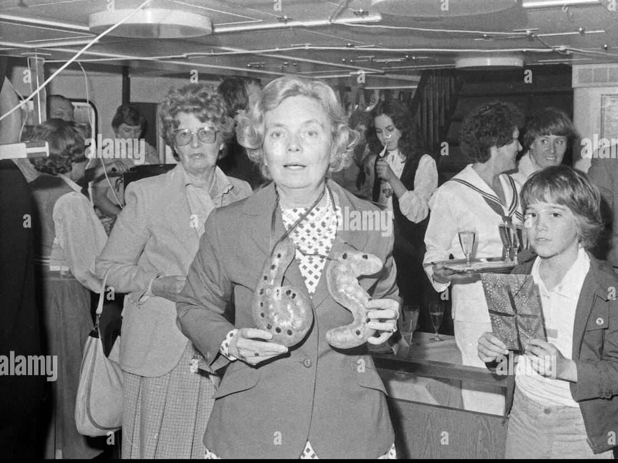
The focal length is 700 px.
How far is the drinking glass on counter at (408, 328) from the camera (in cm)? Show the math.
Opposite edges: (413, 306), (406, 344)
Actual span ≈ 13.0 cm
Span in pixels = sqrt((413 - 406)^2 + (344 - 306)^2) = 39 px
Depth = focal length * actual span / span in pixels = 700 * 13.0 / 39 = 233.3 cm
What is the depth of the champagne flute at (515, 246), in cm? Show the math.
Opposite edges: (515, 224), (516, 264)
Actual span ≈ 13.3 cm
Span in pixels = sqrt((516 - 515)^2 + (264 - 224)^2) = 40 px
Depth = focal length * actual span / span in pixels = 700 * 13.3 / 40 = 232.8 cm
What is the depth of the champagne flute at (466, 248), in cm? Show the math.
Opposite edges: (465, 230), (470, 265)
Actual span ≈ 12.0 cm
Span in pixels = sqrt((470 - 465)^2 + (265 - 230)^2) = 35 px
Depth = focal length * actual span / span in pixels = 700 * 12.0 / 35 = 240.0 cm
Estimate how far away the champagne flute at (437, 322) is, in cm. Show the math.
Opposite edges: (436, 300), (436, 341)
Actual span ≈ 15.1 cm
Span in pixels = 341 - 300 = 41 px
Depth = focal length * actual span / span in pixels = 700 * 15.1 / 41 = 257.8 cm
